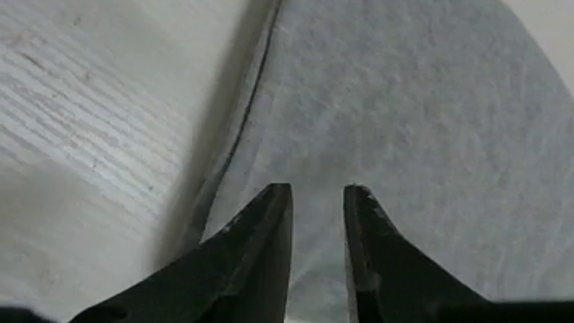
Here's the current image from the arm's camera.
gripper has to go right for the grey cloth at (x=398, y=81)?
yep
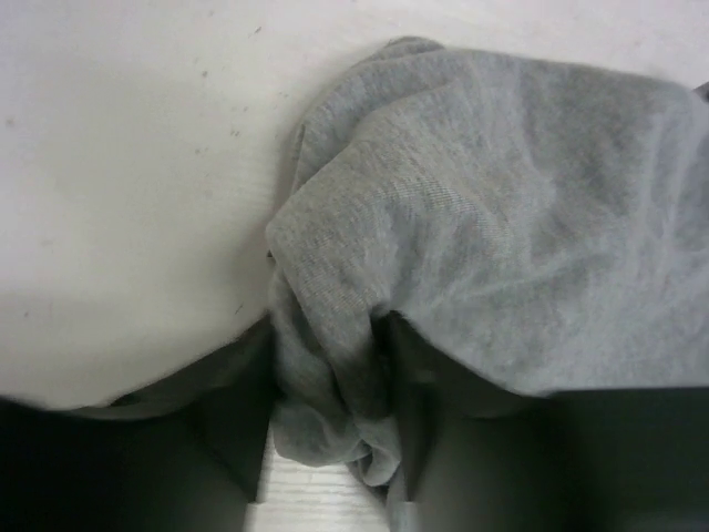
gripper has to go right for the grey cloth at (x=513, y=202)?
yep
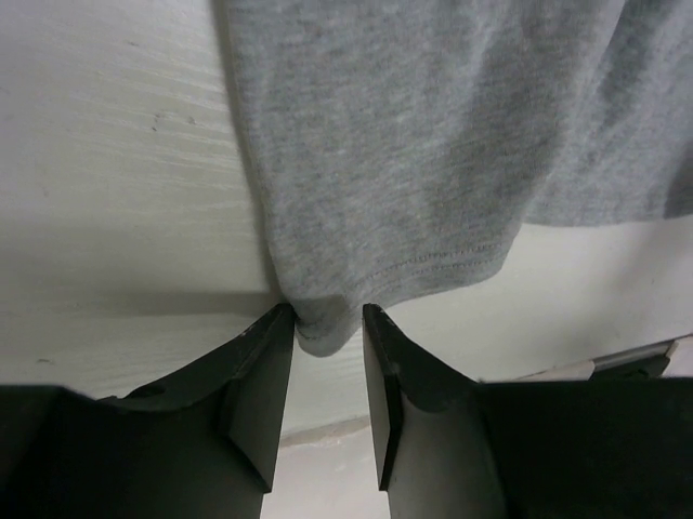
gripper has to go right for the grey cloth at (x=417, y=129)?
yep
